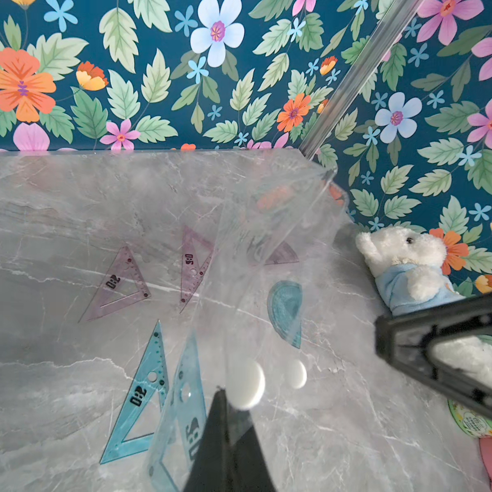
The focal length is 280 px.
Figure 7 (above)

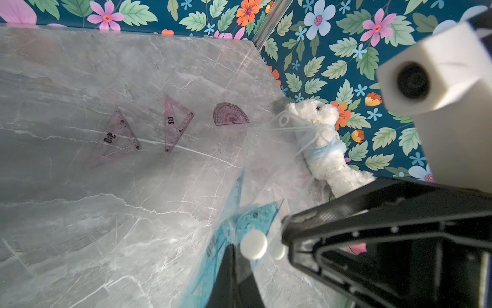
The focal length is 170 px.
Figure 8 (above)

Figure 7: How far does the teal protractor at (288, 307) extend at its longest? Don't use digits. eighty-eight millimetres
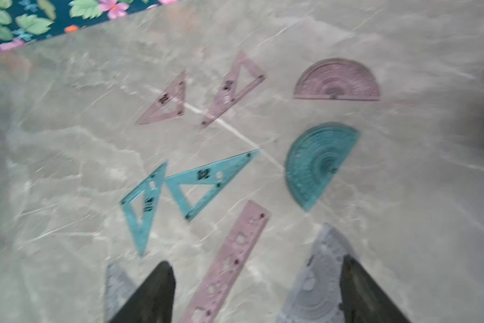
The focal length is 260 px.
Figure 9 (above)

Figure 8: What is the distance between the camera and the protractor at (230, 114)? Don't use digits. four hundred twenty-one millimetres
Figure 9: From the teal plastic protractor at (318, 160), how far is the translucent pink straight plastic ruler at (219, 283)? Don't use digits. one hundred fifty-seven millimetres
